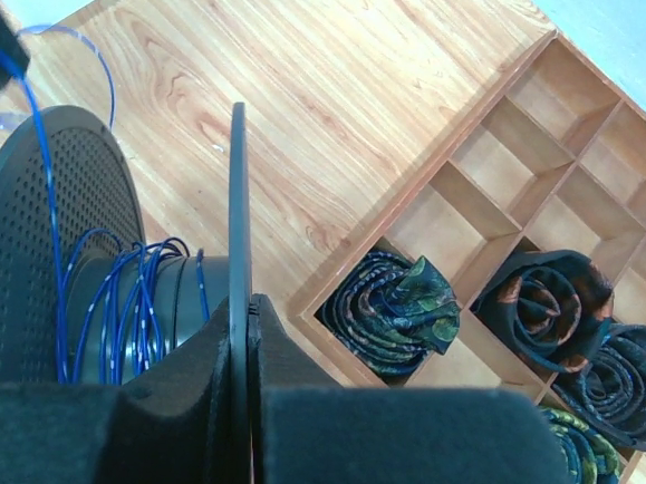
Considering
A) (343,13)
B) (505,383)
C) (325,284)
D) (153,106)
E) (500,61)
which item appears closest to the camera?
(325,284)

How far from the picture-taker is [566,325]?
0.38 m

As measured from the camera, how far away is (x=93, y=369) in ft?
0.48

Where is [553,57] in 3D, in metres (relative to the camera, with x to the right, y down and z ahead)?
(0.209, -0.168, 0.462)

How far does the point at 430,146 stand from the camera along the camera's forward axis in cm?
44.7

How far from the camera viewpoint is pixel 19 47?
12.8 centimetres

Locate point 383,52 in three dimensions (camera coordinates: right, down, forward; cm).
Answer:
(5.4, -17.5, 45.3)

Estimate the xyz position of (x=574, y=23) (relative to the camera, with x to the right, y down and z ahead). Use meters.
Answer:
(0.248, -0.218, 0.507)

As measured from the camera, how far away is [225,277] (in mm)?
169

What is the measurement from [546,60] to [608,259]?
19.0cm

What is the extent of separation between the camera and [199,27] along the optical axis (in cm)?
40.8

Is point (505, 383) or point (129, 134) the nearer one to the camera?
point (129, 134)

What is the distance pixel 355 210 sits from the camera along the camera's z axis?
41.4cm

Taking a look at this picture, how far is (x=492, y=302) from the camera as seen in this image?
0.37 metres

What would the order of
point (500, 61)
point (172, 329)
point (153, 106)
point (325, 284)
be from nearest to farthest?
point (172, 329) < point (325, 284) < point (153, 106) < point (500, 61)

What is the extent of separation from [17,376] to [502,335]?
0.32 m

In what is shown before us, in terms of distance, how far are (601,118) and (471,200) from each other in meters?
0.15

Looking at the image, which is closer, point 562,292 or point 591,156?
point 562,292

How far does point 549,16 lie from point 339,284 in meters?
0.38

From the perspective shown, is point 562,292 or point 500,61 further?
point 500,61

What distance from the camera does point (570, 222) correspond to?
0.47 meters

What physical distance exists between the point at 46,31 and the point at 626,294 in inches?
21.88

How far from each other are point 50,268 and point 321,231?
10.78 inches
